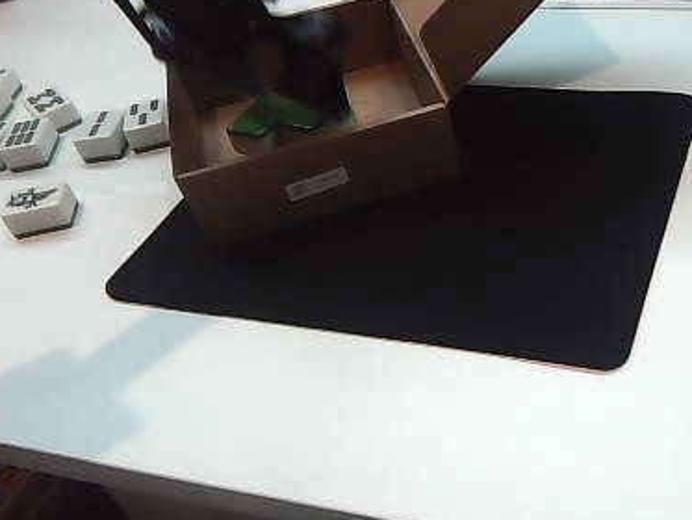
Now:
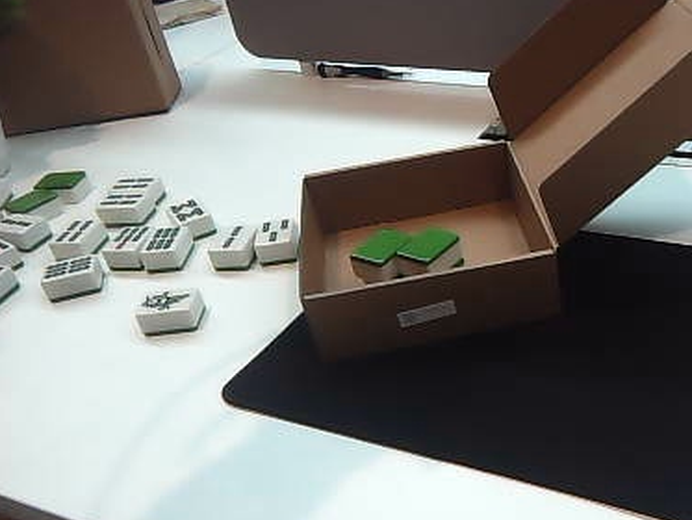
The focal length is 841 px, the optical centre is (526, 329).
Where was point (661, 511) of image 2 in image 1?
[573, 358]
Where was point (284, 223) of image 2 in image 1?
[154, 104]
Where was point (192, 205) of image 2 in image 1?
[50, 94]
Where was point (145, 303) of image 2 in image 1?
[10, 203]
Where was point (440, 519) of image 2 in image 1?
[352, 391]
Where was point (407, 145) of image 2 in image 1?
[279, 7]
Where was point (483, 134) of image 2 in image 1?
out of view
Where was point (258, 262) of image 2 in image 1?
[131, 149]
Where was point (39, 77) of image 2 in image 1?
out of view
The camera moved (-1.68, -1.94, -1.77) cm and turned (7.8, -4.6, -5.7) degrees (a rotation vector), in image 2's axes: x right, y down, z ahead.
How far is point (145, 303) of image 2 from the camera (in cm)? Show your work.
Match in image 1: (10, 203)
Lens distortion: small
Corrected for the turn = (10, 203) rotated by (-7.8, 4.6, 5.7) degrees = (114, 277)
Shift in x = 114 - 145 = -31 px
Pixels from centre = 114 - 526 = -412 px
Depth = (focal length × move right - pixels from centre × move ahead) / shift = (841 × (-1.68) - (-412) × (-1.77)) / (-31) = (-1412.88 - 729.24) / (-31) = -2142.12 / (-31) = 69.1 cm
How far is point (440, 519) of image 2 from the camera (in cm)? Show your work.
Match in image 1: (352, 391)
Lens distortion: small
Corrected for the turn = (352, 391) rotated by (-7.8, 4.6, 5.7) degrees = (408, 492)
Shift in x = 408 - 440 = -32 px
Pixels from centre = 408 - 526 = -118 px
Depth = (focal length × move right - pixels from centre × move ahead) / shift = (841 × (-1.68) - (-118) × (-1.77)) / (-32) = (-1412.88 - 208.86) / (-32) = -1621.74 / (-32) = 50.7 cm
